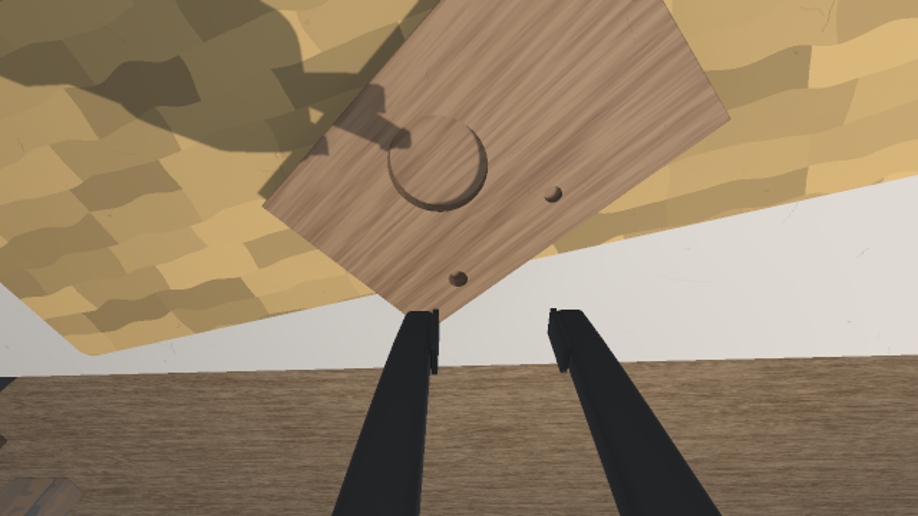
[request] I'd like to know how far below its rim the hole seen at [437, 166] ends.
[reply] 0.8 cm
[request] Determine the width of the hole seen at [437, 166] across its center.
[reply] 4.7 cm
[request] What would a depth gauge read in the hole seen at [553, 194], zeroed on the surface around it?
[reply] 0.5 cm
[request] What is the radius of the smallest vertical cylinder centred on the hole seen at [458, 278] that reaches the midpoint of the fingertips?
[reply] 6.3 cm
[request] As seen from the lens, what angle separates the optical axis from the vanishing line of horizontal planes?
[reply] 56°
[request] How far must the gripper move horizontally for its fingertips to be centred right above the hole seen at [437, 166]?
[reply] 2.3 cm
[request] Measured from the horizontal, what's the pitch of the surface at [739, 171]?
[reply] 0°
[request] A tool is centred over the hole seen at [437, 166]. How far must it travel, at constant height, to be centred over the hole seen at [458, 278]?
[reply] 6.6 cm
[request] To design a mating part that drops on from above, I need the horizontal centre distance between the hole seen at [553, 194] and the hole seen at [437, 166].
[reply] 5.7 cm
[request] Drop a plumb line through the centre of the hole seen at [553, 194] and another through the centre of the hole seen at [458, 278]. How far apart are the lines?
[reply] 6.9 cm
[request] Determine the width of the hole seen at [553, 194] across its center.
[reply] 0.9 cm
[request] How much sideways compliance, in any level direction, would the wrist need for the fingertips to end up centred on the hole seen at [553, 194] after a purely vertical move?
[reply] 3.4 cm
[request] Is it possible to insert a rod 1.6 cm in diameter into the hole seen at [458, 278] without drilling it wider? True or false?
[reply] False
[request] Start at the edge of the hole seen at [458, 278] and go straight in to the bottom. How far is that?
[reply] 0.9 cm
